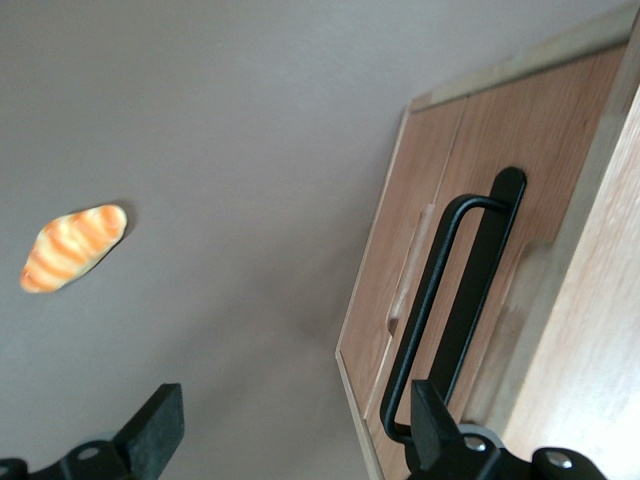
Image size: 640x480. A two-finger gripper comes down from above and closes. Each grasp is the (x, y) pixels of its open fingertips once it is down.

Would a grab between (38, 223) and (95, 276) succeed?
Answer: Yes

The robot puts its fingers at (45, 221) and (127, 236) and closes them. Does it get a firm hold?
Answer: Yes

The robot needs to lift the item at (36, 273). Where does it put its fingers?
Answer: [[44, 217], [102, 269]]

